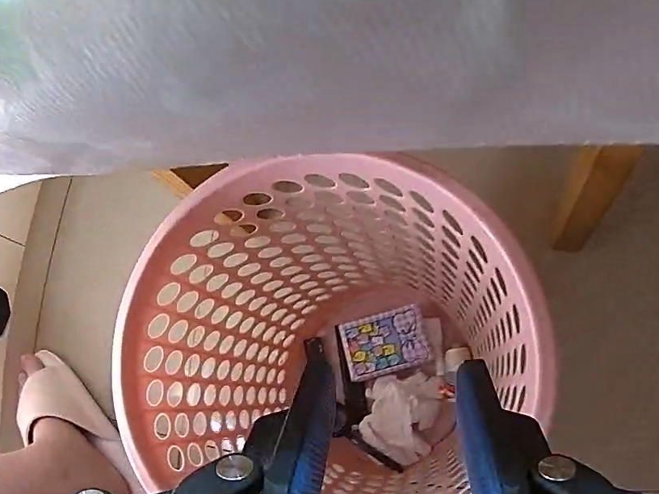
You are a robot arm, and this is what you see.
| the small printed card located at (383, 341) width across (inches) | 2.9 |
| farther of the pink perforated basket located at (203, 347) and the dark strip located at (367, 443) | dark strip |
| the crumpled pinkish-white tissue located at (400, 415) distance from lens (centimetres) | 41.2 |
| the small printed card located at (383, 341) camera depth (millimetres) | 426 |
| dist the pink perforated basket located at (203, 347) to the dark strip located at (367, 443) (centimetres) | 17.5 |
